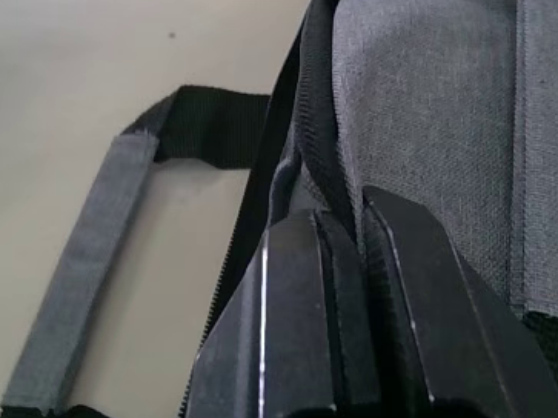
The 3D distance between the spot at (129,325) and the spot at (528,195) comes to 11 cm.
The depth of the spot at (534,37) is 12 cm.
The camera's distance to the spot at (136,225) comes out to 18 cm.
The spot at (322,328) is at a depth of 6 cm.
